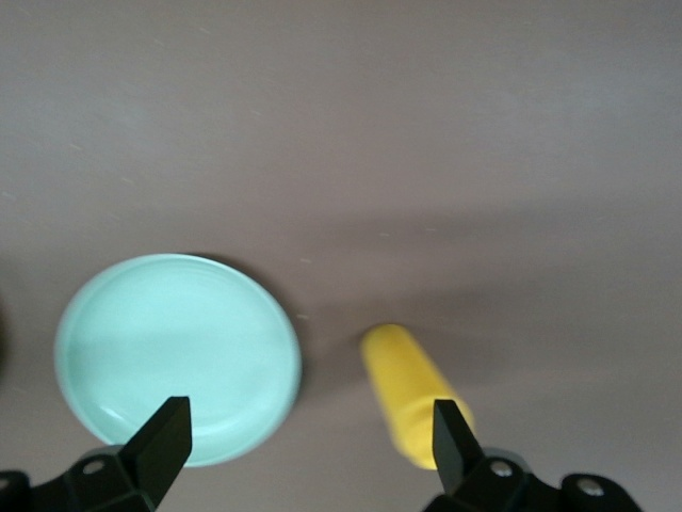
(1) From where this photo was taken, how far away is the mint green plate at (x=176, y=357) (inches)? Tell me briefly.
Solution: 14.7 inches from the camera.
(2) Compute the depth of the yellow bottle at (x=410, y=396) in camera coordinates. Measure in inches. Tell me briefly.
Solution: Looks like 10.6 inches.
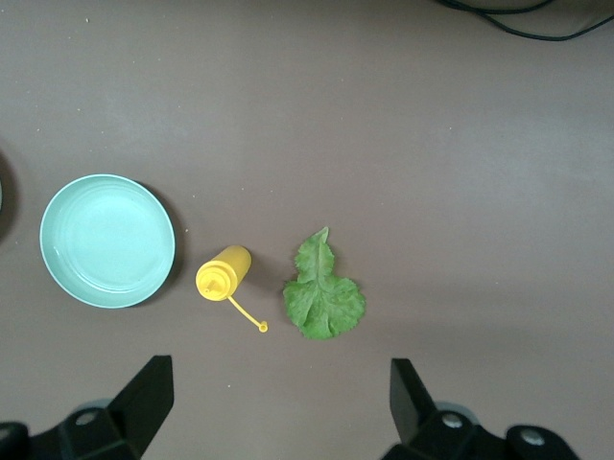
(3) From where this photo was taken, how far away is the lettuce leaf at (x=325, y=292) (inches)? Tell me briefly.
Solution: 21.9 inches from the camera.
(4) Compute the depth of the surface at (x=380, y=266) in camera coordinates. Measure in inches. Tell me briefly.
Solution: Looks like 22.3 inches.
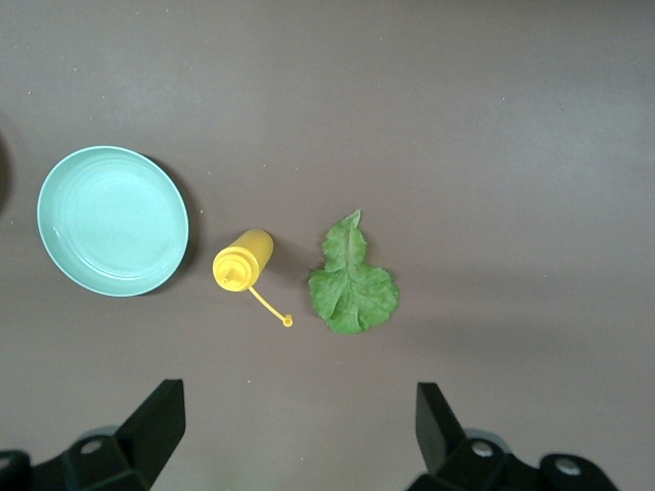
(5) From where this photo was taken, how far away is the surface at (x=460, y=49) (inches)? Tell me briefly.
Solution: 19.2 inches from the camera.
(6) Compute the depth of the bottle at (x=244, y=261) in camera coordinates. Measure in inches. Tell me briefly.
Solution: Looks like 15.6 inches.
